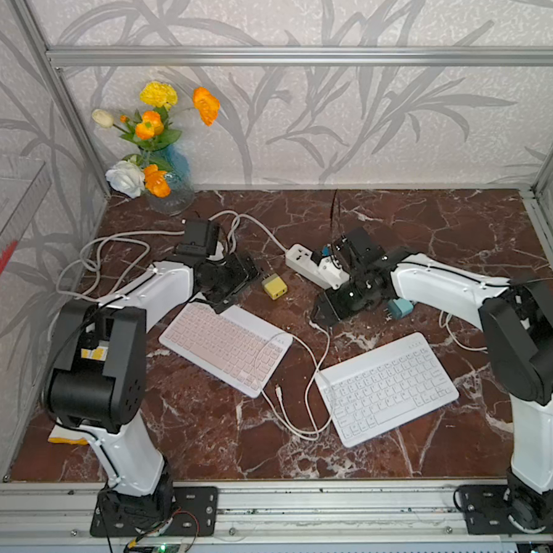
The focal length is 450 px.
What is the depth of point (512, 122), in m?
1.126
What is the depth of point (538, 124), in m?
1.131
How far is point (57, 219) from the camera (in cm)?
105.1
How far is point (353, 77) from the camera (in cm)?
103.0
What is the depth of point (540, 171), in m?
1.228
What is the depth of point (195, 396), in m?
0.878
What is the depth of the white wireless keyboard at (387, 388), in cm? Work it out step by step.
Physical size ≈ 14.7 cm
Edge pixels: (371, 351), (403, 424)
Size in pixels = sqrt((403 - 371)^2 + (424 - 351)^2) = 80 px
Depth = focal length * physical size / size in pixels = 450 * 14.7 / 80 = 82.7 cm
